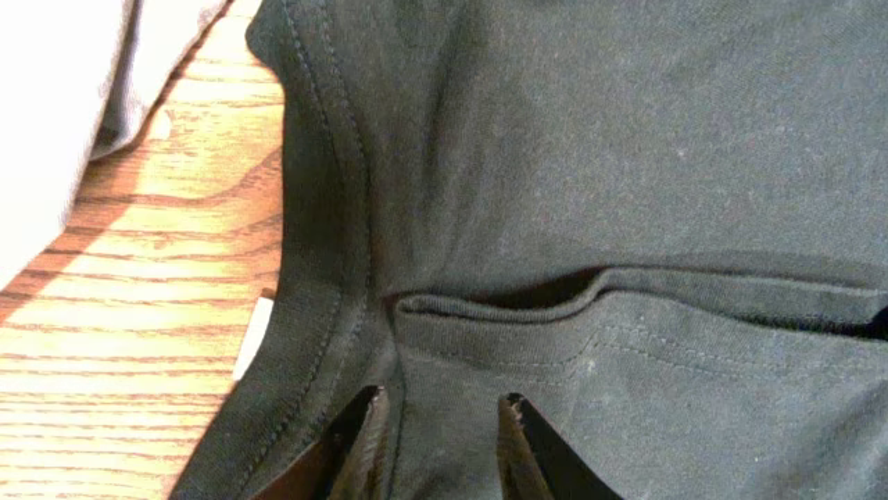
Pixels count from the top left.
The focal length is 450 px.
Input: Identify the one nearer the gripper fingertips: the dark garment near 587,171 or the grey garment near 90,67.
Output: The dark garment
